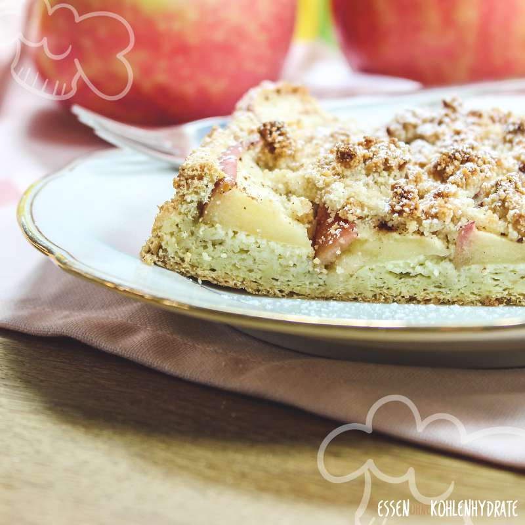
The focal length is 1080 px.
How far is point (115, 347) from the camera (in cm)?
24.0
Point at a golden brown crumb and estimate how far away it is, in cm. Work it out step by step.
Location: (274, 144)
Edges: (272, 168), (276, 121)
Apparent size = sqrt((276 - 272)^2 + (168 - 121)^2) = 47 px
Real size ≈ 1.2 cm
Distance from the camera = focal length * real size / apparent size = 1080 * 1.2 / 47 = 27.6 cm
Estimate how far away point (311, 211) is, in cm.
25.2
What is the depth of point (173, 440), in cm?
21.9
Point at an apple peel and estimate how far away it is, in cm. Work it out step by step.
Location: (332, 235)
Edges: (329, 264), (336, 213)
Apparent size = sqrt((336 - 329)^2 + (264 - 213)^2) = 51 px
Real size ≈ 1.2 cm
Distance from the camera = focal length * real size / apparent size = 1080 * 1.2 / 51 = 25.4 cm
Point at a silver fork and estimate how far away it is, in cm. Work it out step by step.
Location: (151, 136)
Edges: (72, 111), (223, 126)
Apparent size = sqrt((223 - 72)^2 + (126 - 111)^2) = 152 px
Real size ≈ 4.5 cm
Distance from the camera = focal length * real size / apparent size = 1080 * 4.5 / 152 = 32.0 cm
